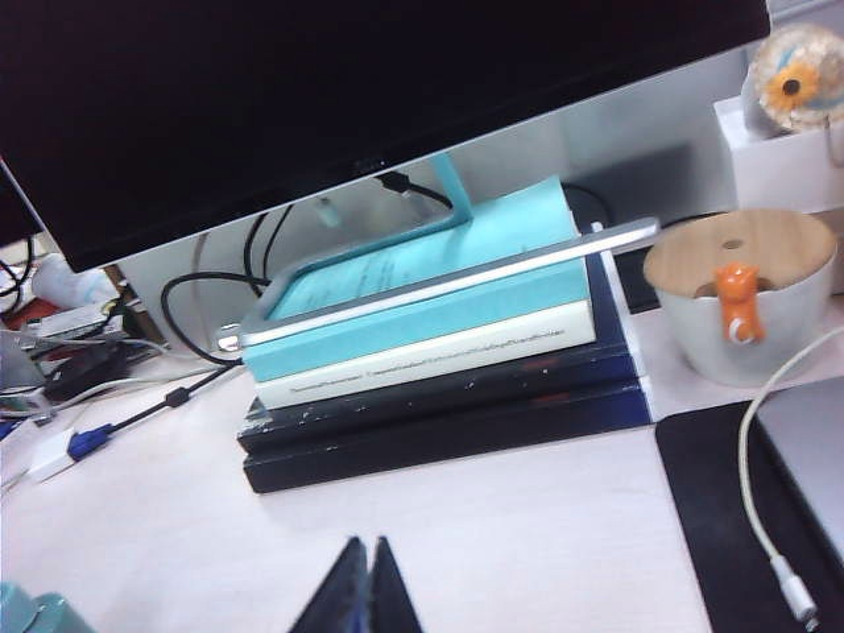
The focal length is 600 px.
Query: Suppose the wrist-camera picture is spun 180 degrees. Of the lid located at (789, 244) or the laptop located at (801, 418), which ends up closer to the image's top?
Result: the laptop
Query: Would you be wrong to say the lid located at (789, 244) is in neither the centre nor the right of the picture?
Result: yes
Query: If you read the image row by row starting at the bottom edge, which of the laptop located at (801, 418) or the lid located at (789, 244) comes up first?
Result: the laptop
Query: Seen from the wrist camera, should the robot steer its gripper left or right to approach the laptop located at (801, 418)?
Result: right
